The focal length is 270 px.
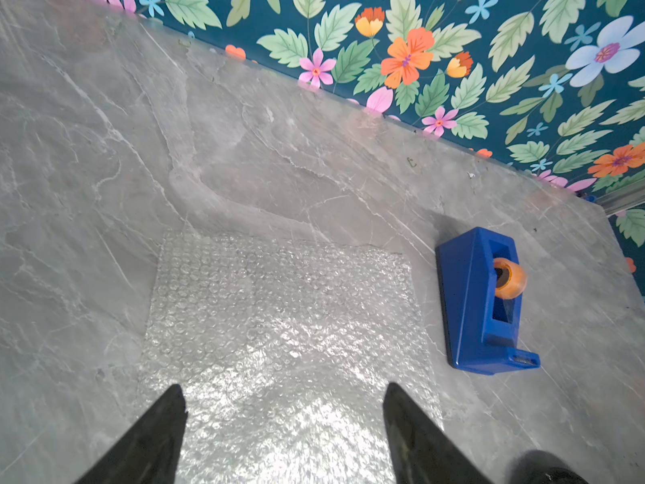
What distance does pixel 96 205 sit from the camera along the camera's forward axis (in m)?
0.244

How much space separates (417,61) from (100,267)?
499 millimetres

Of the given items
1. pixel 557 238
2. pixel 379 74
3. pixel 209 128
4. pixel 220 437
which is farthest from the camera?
pixel 557 238

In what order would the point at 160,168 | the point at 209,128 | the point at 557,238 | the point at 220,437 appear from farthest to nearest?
the point at 557,238 > the point at 209,128 > the point at 160,168 > the point at 220,437

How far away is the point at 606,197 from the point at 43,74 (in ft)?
3.382

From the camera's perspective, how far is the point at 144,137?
11.47 inches

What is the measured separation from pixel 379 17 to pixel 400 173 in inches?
8.13

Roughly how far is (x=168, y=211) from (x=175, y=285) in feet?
0.251

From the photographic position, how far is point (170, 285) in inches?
9.59

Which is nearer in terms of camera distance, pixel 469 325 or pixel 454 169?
pixel 469 325

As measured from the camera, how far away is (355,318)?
31.0cm

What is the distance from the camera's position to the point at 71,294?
0.210 m

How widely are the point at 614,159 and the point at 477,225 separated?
0.365 m

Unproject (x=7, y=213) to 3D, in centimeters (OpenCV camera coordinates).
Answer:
(-28.2, -2.4, 21.2)

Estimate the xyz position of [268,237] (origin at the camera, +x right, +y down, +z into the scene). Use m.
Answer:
(-0.063, -0.005, 0.304)

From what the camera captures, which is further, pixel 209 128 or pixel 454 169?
pixel 454 169

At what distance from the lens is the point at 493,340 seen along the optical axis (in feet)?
1.053

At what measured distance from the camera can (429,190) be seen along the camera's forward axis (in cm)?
45.7

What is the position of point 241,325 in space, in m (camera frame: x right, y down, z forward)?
(-0.079, 0.076, 0.256)

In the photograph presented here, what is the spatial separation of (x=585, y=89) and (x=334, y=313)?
54.1cm

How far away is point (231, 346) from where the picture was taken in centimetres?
24.6

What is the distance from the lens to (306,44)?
0.413 m

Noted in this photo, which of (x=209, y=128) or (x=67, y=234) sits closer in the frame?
(x=67, y=234)
